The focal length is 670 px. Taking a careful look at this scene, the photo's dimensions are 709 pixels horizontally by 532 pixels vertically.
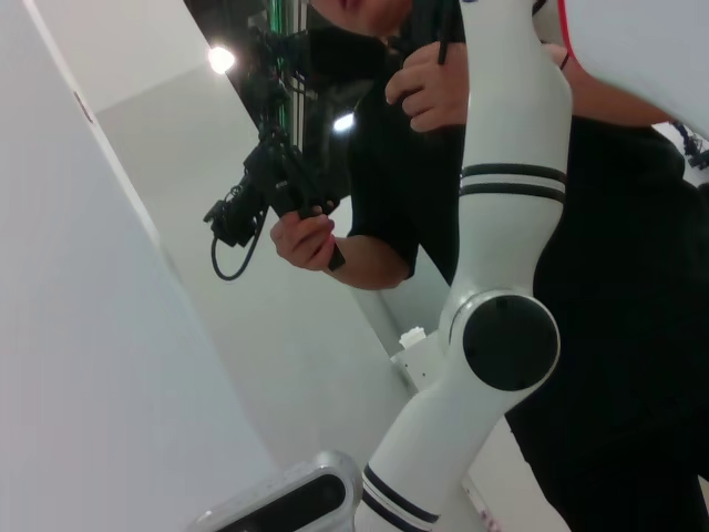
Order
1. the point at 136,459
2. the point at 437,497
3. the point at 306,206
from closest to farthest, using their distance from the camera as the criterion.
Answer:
the point at 437,497 < the point at 136,459 < the point at 306,206

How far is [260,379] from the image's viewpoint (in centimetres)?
185.4

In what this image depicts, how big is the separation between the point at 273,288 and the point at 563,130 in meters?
1.59

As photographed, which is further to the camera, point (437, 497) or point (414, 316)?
point (414, 316)

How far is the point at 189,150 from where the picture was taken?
2088 millimetres

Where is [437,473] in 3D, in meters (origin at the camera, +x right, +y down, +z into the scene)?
(0.051, 0.118, 0.390)

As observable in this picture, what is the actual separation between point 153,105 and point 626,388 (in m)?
1.68

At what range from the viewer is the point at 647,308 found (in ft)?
3.02

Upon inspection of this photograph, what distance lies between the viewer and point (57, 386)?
71.4 centimetres

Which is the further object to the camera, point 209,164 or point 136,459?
point 209,164

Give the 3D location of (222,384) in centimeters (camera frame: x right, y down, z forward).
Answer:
(-13.8, 12.6, 74.2)

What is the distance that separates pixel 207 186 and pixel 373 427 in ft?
2.85

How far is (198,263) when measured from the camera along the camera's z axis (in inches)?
77.30

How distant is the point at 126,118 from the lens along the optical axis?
2.09m

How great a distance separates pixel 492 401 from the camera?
38.3 centimetres

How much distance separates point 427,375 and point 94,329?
1248 millimetres

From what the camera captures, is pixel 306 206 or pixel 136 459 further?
pixel 306 206

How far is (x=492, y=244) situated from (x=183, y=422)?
44.9 cm

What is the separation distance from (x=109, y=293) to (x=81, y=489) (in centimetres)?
20.6

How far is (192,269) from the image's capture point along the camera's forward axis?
1954mm

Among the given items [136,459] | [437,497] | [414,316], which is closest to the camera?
[437,497]

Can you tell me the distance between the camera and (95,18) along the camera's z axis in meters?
2.15

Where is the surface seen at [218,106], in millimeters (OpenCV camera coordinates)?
(-408, -516, 2149)
